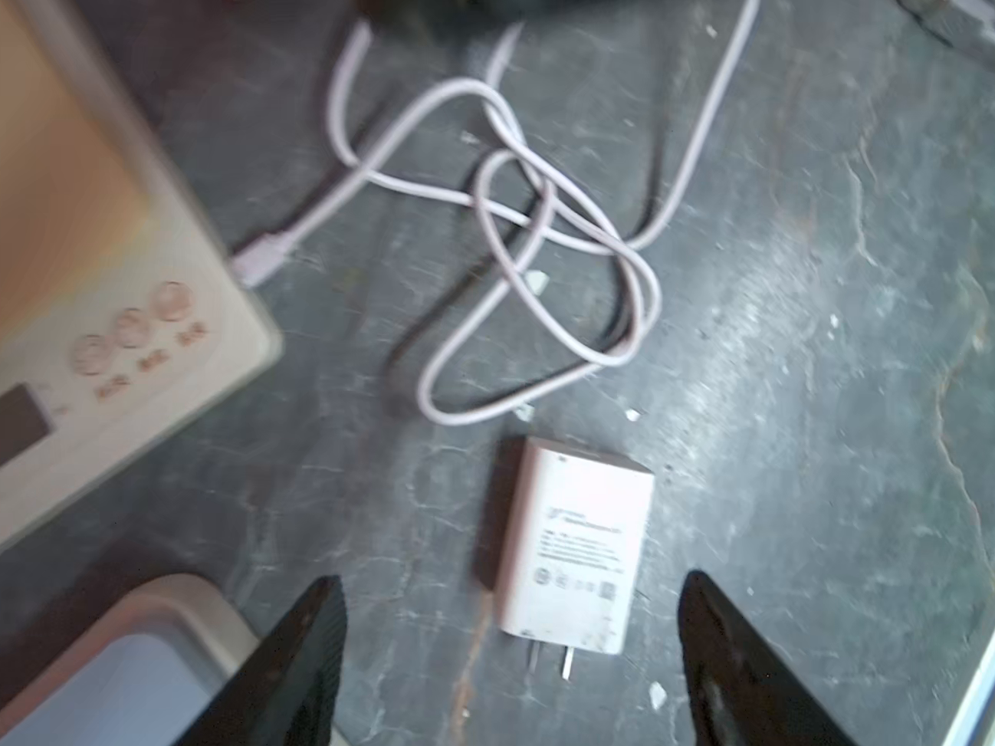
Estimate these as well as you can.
Distance, please: fingertips to the USB charger block near (579,510).
(A) 4.7 cm
(B) 8.7 cm
Answer: B
vertical offset of the scale near (155,337) from the tool axis in the end effector's frame?
Answer: up by 0.2 cm
left or right of the gripper, the scale near (155,337)?
(A) left
(B) right
Answer: A
From where this photo was taken, how far away is the scale near (155,337)?
(A) 8.6 cm
(B) 4.3 cm
(C) 2.2 cm
(D) 17.1 cm
Answer: D
